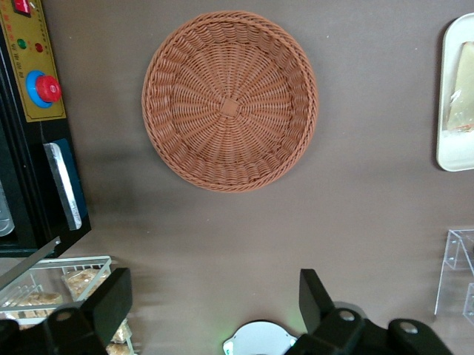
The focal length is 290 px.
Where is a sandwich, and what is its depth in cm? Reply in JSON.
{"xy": [462, 104], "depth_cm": 50.0}
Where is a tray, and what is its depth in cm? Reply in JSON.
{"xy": [453, 157], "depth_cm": 53.4}
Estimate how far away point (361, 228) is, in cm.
59.5
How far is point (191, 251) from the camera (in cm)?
63.3
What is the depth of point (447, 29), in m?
0.47
